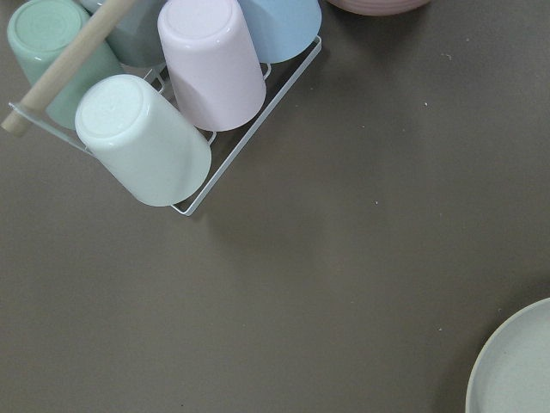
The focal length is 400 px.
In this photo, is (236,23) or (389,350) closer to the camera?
(236,23)

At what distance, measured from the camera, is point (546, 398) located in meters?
0.34

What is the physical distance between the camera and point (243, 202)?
1.332ft

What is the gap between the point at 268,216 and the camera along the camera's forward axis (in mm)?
401

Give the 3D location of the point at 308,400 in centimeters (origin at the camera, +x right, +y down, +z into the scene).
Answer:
(3.0, 17.6, 36.7)

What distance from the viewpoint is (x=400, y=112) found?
1.321 ft

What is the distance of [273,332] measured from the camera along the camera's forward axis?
0.38 meters

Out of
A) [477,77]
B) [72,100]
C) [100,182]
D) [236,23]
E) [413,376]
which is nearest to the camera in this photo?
[236,23]

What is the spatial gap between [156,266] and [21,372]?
17.5cm

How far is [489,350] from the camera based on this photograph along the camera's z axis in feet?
1.13

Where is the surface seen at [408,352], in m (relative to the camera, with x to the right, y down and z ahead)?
(0.122, 0.131, 0.365)

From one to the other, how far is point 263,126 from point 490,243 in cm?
24.8

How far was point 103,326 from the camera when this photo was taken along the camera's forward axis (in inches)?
15.80

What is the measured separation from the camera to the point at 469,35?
408 millimetres

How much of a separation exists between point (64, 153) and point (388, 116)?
13.78 inches

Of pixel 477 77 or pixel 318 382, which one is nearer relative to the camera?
pixel 318 382

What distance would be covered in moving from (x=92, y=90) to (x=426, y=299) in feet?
1.07

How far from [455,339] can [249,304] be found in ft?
0.63

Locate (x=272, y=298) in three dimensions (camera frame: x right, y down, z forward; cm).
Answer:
(-0.2, 8.7, 38.7)

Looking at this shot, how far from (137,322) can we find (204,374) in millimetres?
85

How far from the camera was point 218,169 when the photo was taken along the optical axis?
1.340 ft

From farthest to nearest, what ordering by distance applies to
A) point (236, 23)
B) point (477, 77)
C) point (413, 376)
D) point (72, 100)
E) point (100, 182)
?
point (100, 182)
point (477, 77)
point (413, 376)
point (72, 100)
point (236, 23)

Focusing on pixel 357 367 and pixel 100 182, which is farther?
pixel 100 182
